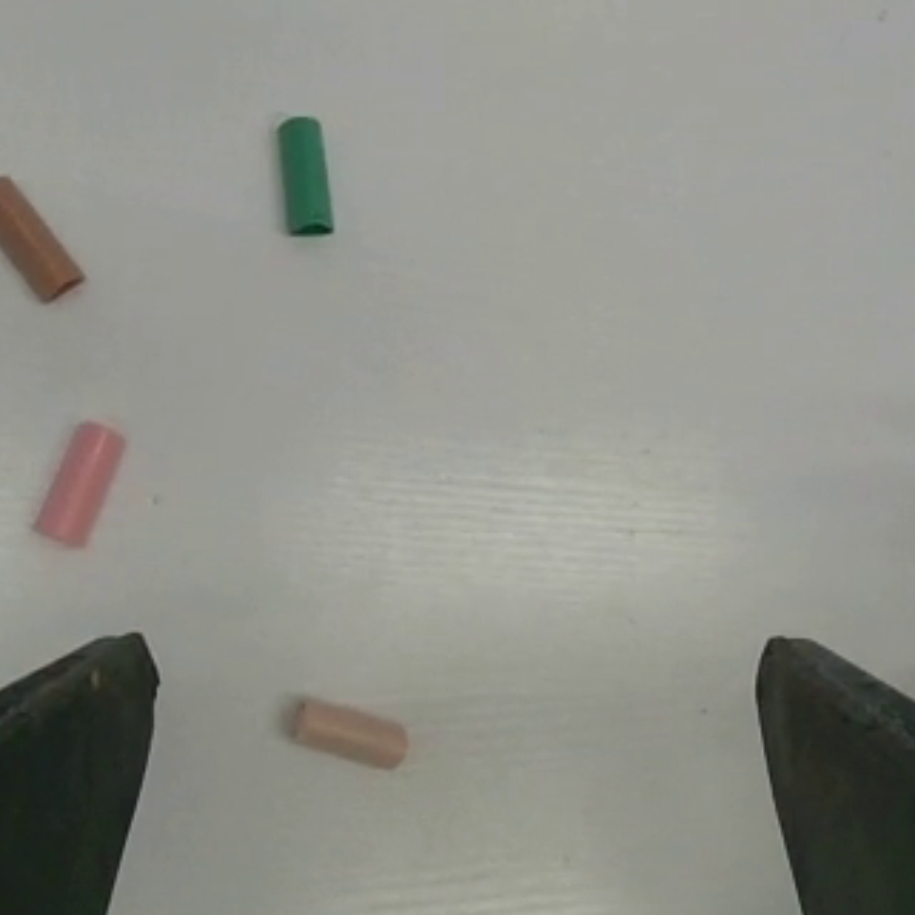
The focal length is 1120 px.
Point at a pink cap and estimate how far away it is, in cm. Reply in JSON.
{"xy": [81, 483], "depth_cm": 27.8}
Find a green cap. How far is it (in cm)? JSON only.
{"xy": [303, 175], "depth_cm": 30.3}
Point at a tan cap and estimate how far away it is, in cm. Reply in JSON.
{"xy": [349, 733], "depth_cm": 30.5}
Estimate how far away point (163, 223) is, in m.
0.294
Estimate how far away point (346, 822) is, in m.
0.306
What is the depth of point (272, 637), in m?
0.300
